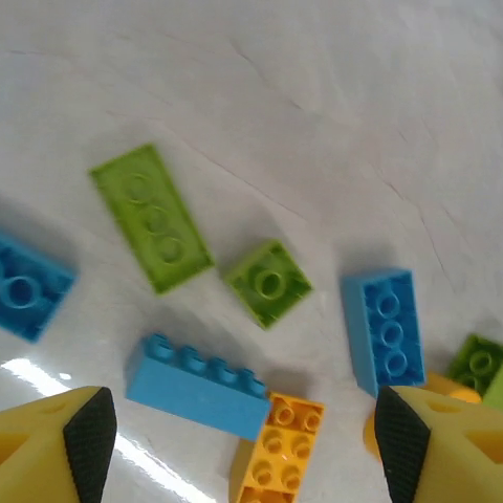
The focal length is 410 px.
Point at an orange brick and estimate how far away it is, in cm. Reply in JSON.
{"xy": [281, 446], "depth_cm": 20.2}
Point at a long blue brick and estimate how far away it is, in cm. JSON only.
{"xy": [196, 383], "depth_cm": 17.6}
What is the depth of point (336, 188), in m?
0.223
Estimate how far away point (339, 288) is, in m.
0.228
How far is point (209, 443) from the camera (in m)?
0.212
